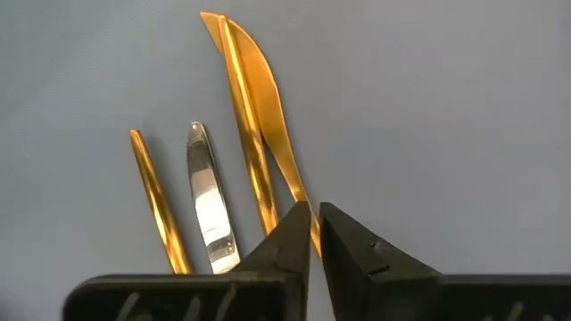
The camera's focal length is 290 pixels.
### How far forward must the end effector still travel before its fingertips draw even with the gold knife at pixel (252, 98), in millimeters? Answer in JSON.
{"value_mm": 21}

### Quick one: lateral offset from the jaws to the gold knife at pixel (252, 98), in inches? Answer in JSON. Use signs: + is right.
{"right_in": -1.0}

